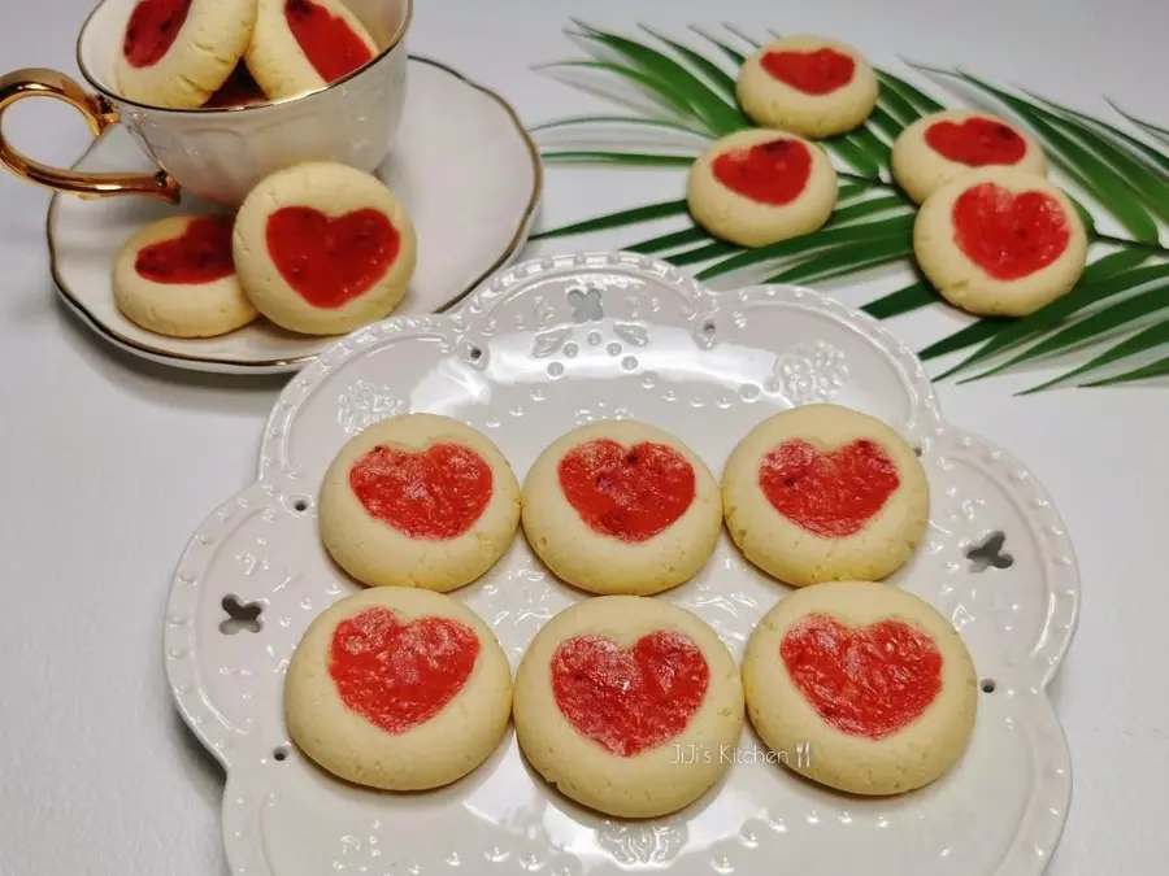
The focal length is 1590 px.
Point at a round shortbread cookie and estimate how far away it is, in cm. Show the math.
Position in the image: (860, 688)
Edges: (748, 641), (972, 732)
Size in pixels = sqrt((972 - 748)^2 + (732 - 641)^2) = 242 px
Real size ≈ 5.1 cm
Depth = focal length * real size / size in pixels = 1590 * 5.1 / 242 = 33.5 cm
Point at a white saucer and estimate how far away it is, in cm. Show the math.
Position in the image: (426, 170)
Edges: (60, 291), (539, 166)
Size in pixels = sqrt((539 - 60)^2 + (291 - 166)^2) = 495 px
Real size ≈ 13.7 cm
Depth = focal length * real size / size in pixels = 1590 * 13.7 / 495 = 44.0 cm
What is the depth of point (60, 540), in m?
0.39
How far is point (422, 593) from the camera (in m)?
0.35
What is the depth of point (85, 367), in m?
0.43
